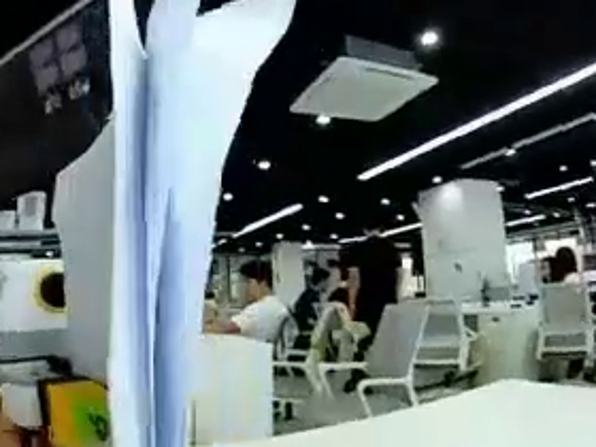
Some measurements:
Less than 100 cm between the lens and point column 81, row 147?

yes

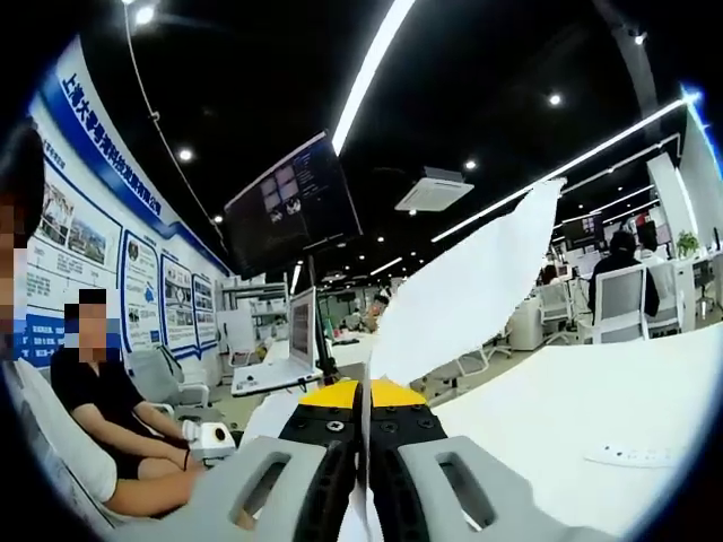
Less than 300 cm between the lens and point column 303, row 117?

yes

